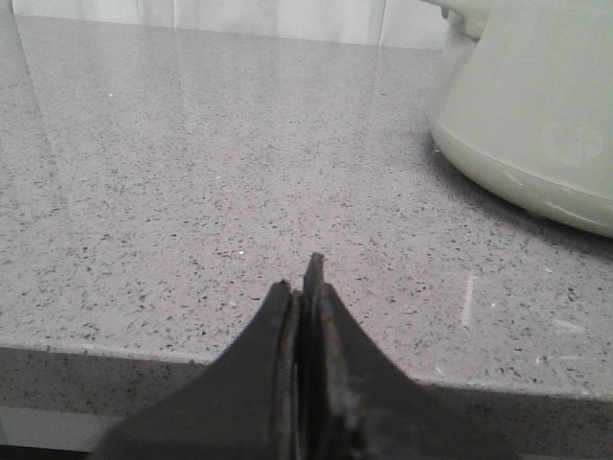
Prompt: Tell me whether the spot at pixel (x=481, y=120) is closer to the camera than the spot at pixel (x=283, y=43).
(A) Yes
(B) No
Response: A

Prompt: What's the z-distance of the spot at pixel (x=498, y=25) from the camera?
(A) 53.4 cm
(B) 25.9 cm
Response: B

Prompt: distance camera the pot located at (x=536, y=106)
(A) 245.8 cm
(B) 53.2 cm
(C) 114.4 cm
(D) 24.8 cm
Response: D

